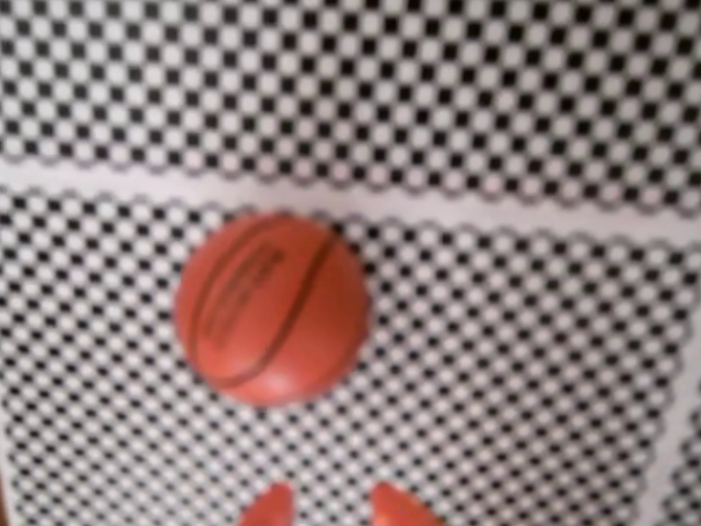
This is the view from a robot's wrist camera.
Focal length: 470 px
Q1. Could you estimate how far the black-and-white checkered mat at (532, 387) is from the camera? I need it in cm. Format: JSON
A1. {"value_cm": 19.6}

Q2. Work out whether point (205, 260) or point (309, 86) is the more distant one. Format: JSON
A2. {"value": "point (309, 86)"}

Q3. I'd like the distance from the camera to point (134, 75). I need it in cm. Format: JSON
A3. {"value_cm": 16.3}

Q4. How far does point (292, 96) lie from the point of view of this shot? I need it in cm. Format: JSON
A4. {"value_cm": 16.4}

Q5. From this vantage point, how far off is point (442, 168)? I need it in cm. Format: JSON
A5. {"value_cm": 16.9}

